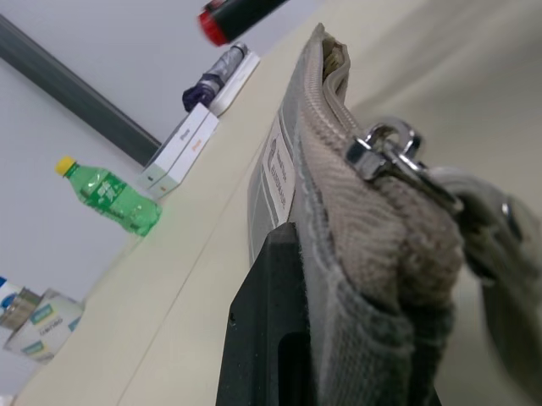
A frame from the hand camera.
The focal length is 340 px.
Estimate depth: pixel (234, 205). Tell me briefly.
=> 30.9 cm, roughly.
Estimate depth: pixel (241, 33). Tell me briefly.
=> 15.6 cm, roughly.
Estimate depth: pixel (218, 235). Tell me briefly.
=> 29.4 cm, roughly.
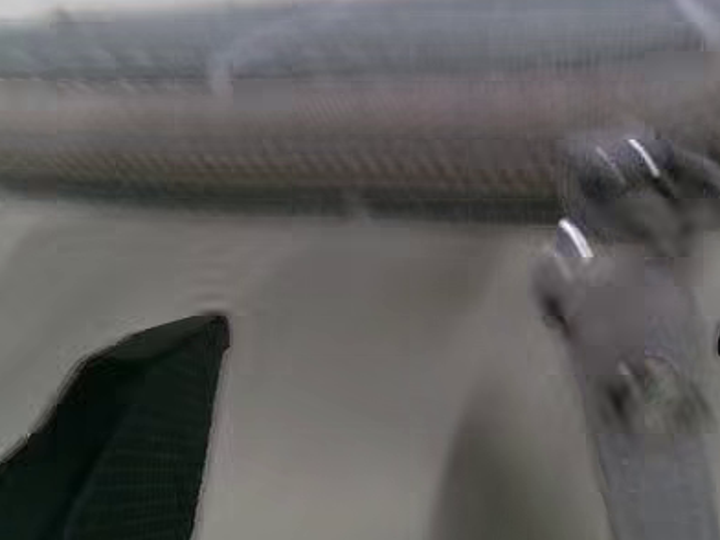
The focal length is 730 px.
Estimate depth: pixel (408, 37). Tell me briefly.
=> 10.5 cm, roughly.
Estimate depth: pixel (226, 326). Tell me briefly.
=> 9.4 cm, roughly.
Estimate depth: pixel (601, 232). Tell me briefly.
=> 8.2 cm, roughly.
